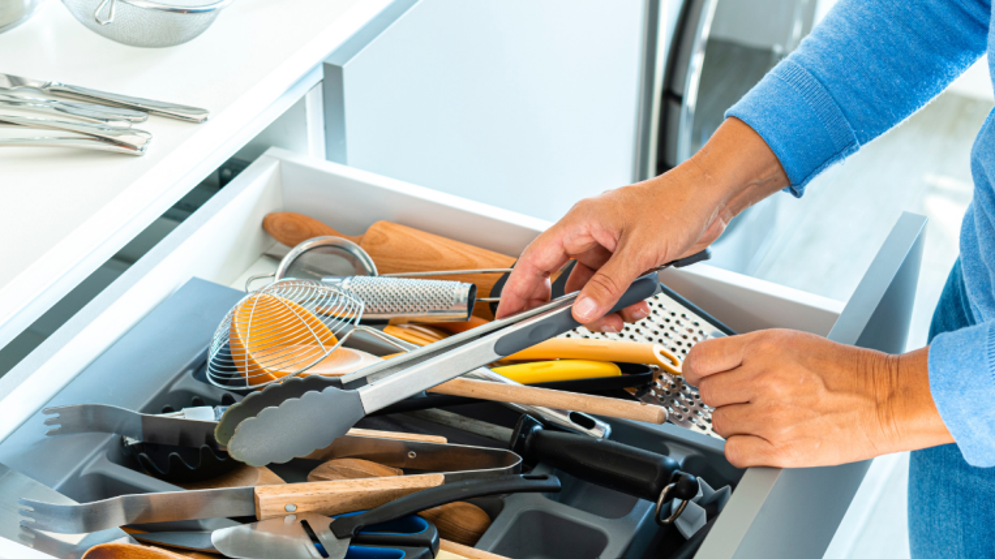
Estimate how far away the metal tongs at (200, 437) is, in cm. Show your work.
Edges: (43, 413), (509, 464)
Physical size: about 30.8 cm
Size in pixels = sqrt((509 - 43)^2 + (464 - 413)^2) = 469 px
Focal length: about 1310 px
Distance = focal length * physical size / size in pixels = 1310 * 30.8 / 469 = 86.0 cm
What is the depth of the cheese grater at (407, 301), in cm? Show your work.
Edges: (322, 282), (476, 287)
Physical size: about 11.6 cm
Size in pixels = sqrt((476 - 322)^2 + (287 - 282)^2) = 154 px
Distance = focal length * physical size / size in pixels = 1310 * 11.6 / 154 = 98.7 cm
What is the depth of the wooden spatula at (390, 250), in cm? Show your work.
Edges: (267, 213), (497, 280)
Physical size: about 19.5 cm
Size in pixels = sqrt((497 - 267)^2 + (280 - 213)^2) = 240 px
Distance = focal length * physical size / size in pixels = 1310 * 19.5 / 240 = 106.4 cm
